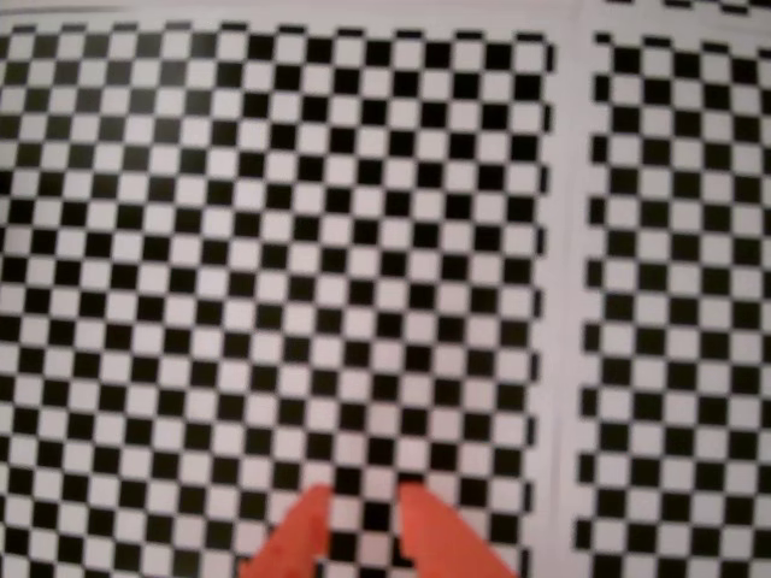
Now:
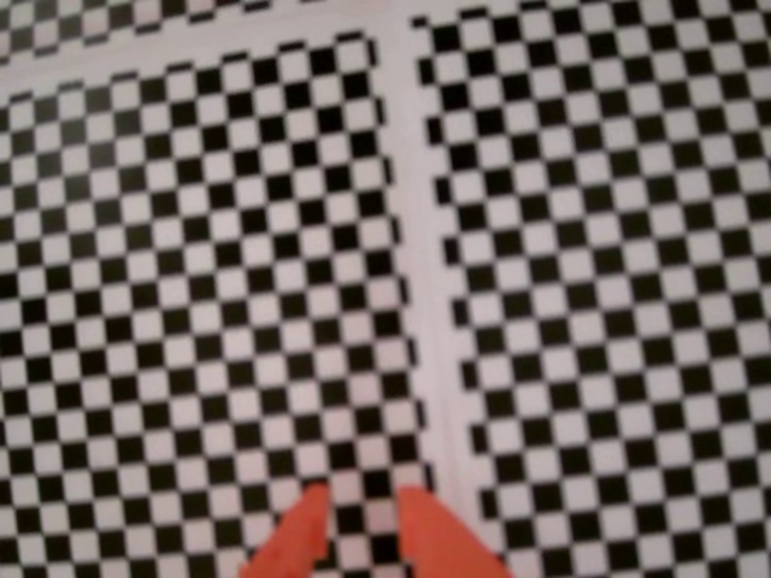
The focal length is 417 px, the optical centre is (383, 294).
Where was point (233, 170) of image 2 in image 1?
[386, 148]
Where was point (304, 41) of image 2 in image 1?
[484, 33]
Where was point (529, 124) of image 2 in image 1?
[694, 163]
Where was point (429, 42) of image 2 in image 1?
[609, 60]
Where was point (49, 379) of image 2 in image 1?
[155, 322]
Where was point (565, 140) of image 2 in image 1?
[726, 186]
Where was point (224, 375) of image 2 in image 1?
[338, 352]
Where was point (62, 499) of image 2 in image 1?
[141, 448]
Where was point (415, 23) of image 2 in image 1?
[598, 38]
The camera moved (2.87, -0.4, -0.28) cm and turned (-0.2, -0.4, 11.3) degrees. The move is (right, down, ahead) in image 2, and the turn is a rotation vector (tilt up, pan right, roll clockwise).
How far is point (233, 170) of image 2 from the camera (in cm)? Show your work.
Same point in image 1: (386, 148)
Lens distortion: small
With the camera's turn undone = (386, 148) rotated by (0.2, 0.4, -11.3) degrees = (360, 148)
Shift in x = 360 - 233 = 127 px
Pixels from centre = 360 - 383 = -23 px
Depth = (focal length × move right - pixels from centre × move ahead) / shift = (417 × 2.87 - (-23) × (-0.28)) / 127 = (1196.79 - 6.44) / 127 = 1190.35 / 127 = 9.4 cm
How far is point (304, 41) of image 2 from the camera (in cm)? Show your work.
Same point in image 1: (484, 33)
Lens distortion: small
With the camera's turn undone = (484, 33) rotated by (0.2, 0.4, -11.3) degrees = (434, 16)
Shift in x = 434 - 304 = 130 px
Pixels from centre = 434 - 383 = 51 px
Depth = (focal length × move right - pixels from centre × move ahead) / shift = (417 × 2.87 - 51 × (-0.28)) / 130 = (1196.79 - (-14.28)) / 130 = 1211.07 / 130 = 9.3 cm
